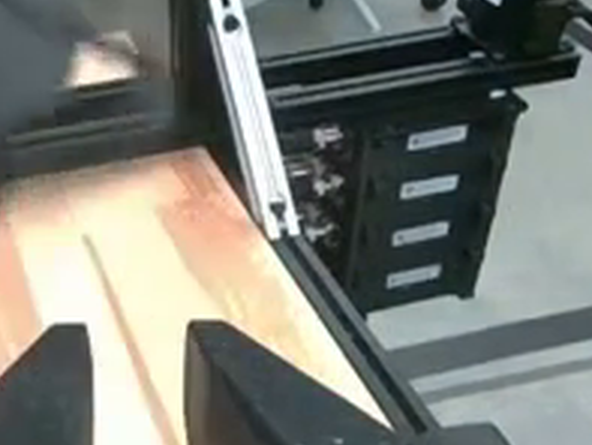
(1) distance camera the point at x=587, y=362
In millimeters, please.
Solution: 1802 millimeters
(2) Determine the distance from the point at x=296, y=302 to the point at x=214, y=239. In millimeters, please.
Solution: 70 millimeters
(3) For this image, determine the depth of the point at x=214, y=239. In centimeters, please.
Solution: 58.6 centimeters
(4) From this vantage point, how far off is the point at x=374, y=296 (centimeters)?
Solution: 80.5 centimeters
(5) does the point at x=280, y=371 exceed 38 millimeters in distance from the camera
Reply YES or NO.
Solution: YES
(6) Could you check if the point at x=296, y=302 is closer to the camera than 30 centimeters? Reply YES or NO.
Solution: NO
